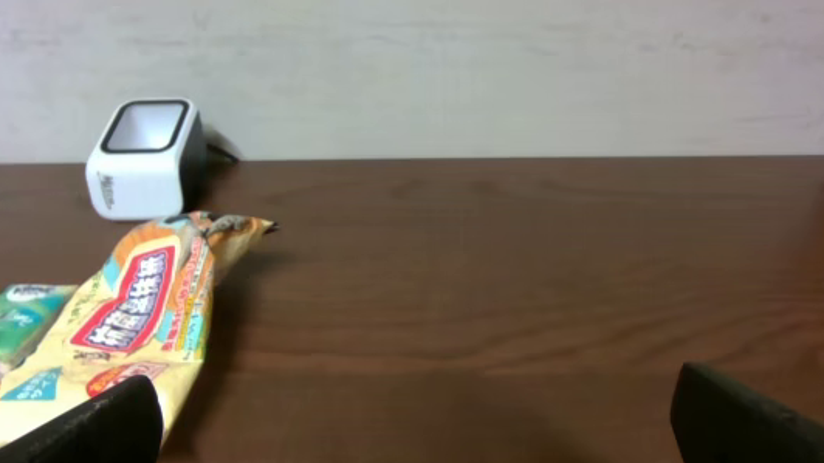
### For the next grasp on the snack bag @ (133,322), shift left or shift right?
left

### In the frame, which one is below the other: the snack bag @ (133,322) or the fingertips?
the fingertips

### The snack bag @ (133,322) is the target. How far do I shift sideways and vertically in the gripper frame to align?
170 mm left, 108 mm down

